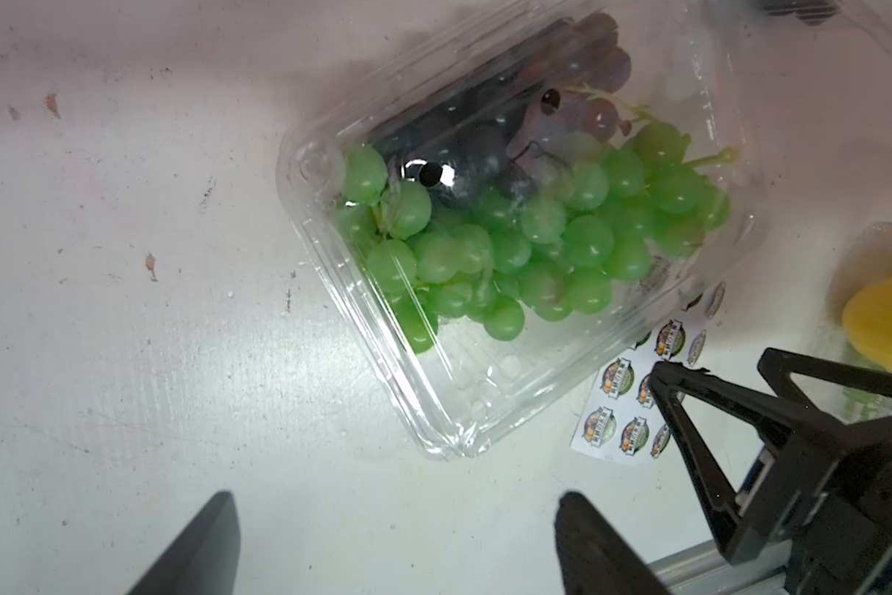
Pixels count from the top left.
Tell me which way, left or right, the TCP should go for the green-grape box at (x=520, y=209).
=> From what I can see, right.
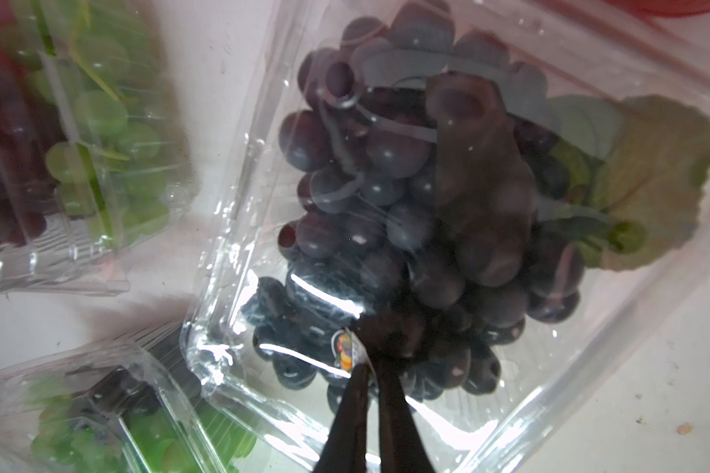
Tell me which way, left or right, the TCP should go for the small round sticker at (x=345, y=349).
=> From what I can see, left.
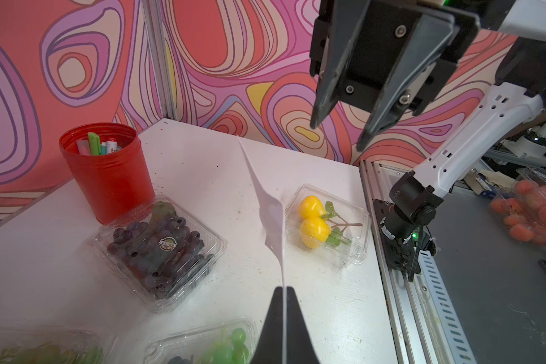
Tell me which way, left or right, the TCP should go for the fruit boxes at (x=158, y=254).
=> From what I can see, left.
